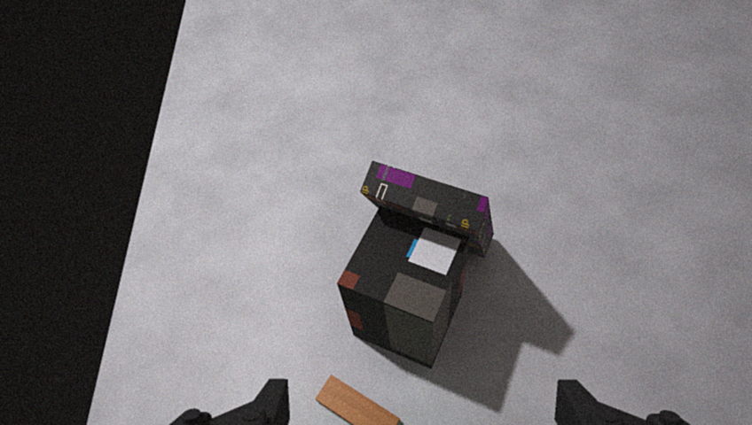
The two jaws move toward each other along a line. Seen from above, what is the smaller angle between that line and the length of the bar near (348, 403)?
32 deg

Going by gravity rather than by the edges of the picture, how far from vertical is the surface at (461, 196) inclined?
66 deg

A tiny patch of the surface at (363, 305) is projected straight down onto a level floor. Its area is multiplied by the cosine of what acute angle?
90 deg

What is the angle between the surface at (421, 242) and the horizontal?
0 deg

